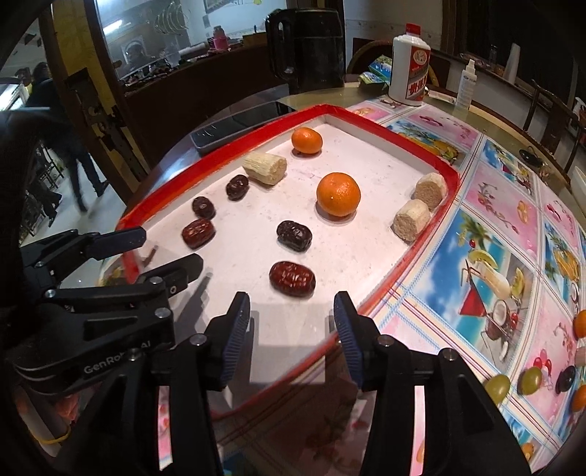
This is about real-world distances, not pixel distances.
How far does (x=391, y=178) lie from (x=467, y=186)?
11.4cm

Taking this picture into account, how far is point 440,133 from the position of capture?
0.928 feet

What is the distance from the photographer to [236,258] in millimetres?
175

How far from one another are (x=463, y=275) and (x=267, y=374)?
17.4 cm

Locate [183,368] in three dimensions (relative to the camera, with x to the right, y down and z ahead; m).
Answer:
(-0.035, 0.042, 0.059)

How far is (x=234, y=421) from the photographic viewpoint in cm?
10.8

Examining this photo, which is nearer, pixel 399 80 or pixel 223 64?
pixel 399 80

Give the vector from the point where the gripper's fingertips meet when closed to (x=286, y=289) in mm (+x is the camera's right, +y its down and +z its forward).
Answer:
(-4, -4, 17)

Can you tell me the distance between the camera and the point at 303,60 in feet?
1.32

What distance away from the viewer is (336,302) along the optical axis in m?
0.12

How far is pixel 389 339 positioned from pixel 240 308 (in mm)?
70

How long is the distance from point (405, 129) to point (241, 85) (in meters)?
1.10

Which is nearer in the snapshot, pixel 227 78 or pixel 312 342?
pixel 312 342

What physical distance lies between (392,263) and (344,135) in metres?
0.19

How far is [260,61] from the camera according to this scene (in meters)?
0.97

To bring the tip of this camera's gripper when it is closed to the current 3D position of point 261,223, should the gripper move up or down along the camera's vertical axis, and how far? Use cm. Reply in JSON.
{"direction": "up", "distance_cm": 5.1}

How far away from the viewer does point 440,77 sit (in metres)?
0.93

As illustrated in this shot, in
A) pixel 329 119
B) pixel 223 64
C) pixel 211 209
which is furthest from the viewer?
pixel 223 64

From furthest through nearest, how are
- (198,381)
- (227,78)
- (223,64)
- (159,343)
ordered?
1. (227,78)
2. (223,64)
3. (159,343)
4. (198,381)

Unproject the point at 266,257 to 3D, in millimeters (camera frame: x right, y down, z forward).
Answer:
(-19, 13, 173)

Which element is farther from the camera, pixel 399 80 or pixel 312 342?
pixel 399 80

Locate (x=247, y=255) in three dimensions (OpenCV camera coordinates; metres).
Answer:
(-0.034, 0.012, 0.176)

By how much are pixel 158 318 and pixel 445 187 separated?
234 millimetres

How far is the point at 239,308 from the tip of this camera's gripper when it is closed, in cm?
3.6

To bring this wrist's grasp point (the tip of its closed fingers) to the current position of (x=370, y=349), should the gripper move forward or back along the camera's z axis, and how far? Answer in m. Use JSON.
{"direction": "back", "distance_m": 0.055}

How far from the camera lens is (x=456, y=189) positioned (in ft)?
0.54

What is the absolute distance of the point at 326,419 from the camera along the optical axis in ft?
0.35
